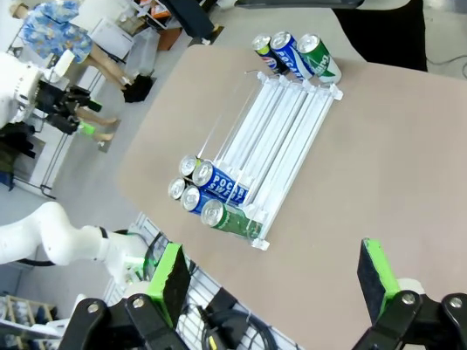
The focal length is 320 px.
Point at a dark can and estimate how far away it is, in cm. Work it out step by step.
Pixel: (208, 177)
Opposite edges: (213, 193), (226, 174)
Apparent size = √((226 − 213)² + (193 − 174)²) = 23 px
Physical size ≈ 4.6 cm
Distance = focal length × physical size / apparent size = 320 × 4.6 / 23 = 64.0 cm
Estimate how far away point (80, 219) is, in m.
2.842
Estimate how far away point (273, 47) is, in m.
0.672
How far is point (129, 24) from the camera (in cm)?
353.1
